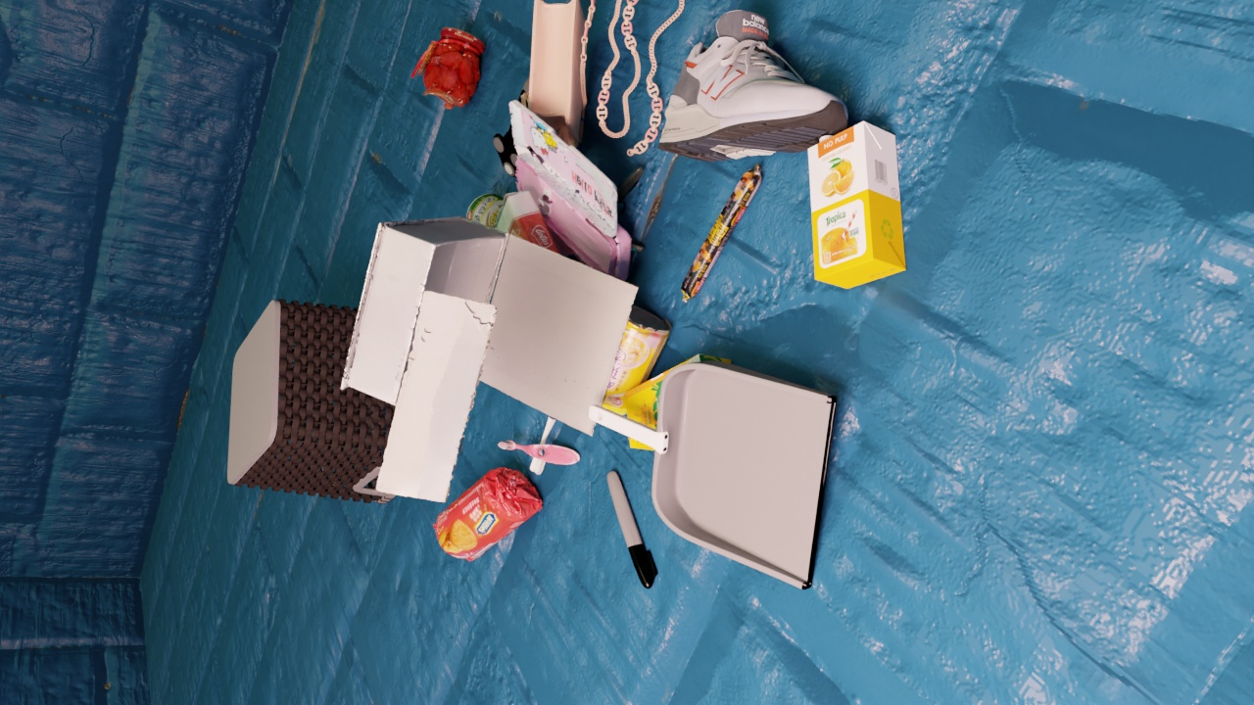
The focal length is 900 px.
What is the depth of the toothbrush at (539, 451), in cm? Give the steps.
Edges: (498, 445), (580, 458)
True size across the view ≈ 9.9 cm
Apparent size = √((580 - 498)² + (458 - 445)²) = 83 px
Depth = focal length · true size / apparent size = 900 · 9.9 / 83 = 107.3 cm
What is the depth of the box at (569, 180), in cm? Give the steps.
Edges: (509, 102), (624, 280)
True size across the view ≈ 23.5 cm
Apparent size = √((624 - 509)² + (280 - 102)²) = 212 px
Depth = focal length · true size / apparent size = 900 · 23.5 / 212 = 99.8 cm
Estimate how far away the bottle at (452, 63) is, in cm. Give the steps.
Edges: (468, 32), (426, 95)
True size across the view ≈ 11.7 cm
Apparent size = √((468 - 426)² + (95 - 32)²) = 76 px
Depth = focal length · true size / apparent size = 900 · 11.7 / 76 = 138.6 cm
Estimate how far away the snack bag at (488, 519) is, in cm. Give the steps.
Edges: (441, 548), (528, 479)
True size across the view ≈ 13.7 cm
Apparent size = √((528 - 441)² + (548 - 479)²) = 111 px
Depth = focal length · true size / apparent size = 900 · 13.7 / 111 = 111.1 cm
